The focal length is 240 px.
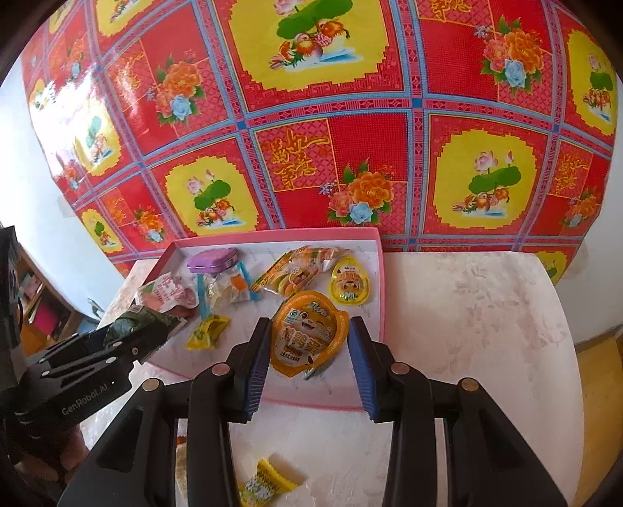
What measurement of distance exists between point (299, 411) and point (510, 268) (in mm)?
255

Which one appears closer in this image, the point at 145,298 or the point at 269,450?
the point at 269,450

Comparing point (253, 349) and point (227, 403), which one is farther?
point (253, 349)

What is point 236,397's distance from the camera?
2.52 inches

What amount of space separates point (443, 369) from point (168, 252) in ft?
1.156

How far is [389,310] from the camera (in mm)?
207

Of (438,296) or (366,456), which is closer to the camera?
(366,456)

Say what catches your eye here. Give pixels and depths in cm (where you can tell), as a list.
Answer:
- little yellow candy (208,332): 20.3 cm
- orange egg pack (310,337): 11.2 cm
- yellow packet (269,482)

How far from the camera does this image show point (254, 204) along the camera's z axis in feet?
0.810

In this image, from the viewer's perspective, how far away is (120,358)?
104 mm

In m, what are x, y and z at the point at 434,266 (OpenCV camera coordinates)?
(0.127, 0.005, 0.226)

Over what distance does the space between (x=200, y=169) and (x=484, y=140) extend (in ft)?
0.904

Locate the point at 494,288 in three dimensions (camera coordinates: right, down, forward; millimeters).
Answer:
(180, 26, 186)

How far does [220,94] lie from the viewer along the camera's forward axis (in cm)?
15.9

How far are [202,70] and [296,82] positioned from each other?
86 millimetres

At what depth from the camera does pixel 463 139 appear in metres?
0.152

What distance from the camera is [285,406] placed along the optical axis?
0.162 meters

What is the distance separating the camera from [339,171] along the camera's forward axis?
0.204 metres
